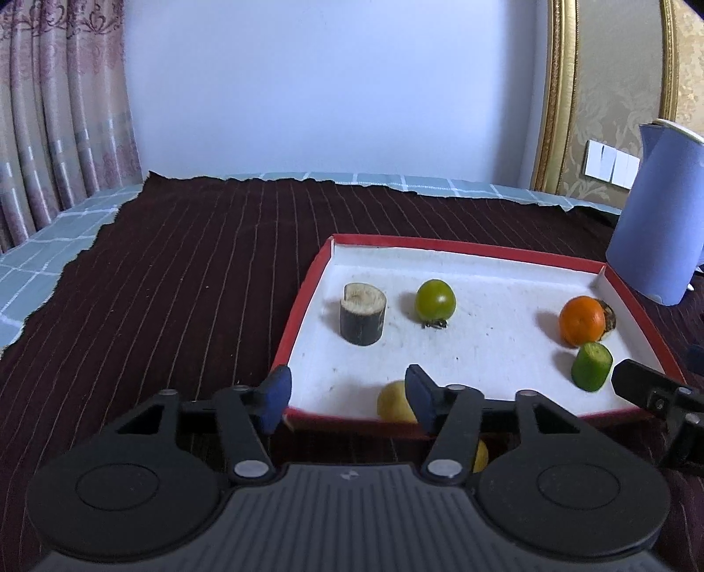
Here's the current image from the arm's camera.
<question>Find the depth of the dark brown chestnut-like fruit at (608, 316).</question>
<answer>I'd estimate 23.2 centimetres.</answer>
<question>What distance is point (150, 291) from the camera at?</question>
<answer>29.3 centimetres from the camera.</answer>
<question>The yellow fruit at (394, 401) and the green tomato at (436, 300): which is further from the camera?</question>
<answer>The green tomato is further away.</answer>
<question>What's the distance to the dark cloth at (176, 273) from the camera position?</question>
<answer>32.0 centimetres from the camera.</answer>
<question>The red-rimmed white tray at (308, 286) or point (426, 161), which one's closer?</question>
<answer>The red-rimmed white tray at (308, 286) is nearer.</answer>
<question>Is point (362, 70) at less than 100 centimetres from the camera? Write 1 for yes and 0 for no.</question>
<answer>1</answer>
